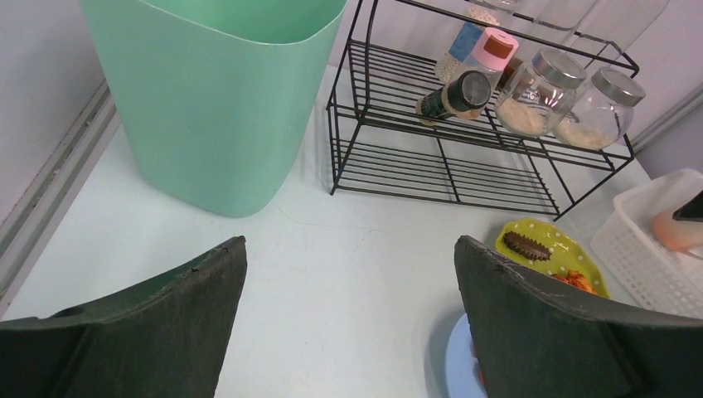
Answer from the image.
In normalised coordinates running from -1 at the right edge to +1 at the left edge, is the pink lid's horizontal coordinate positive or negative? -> Negative.
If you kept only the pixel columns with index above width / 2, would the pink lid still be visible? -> Yes.
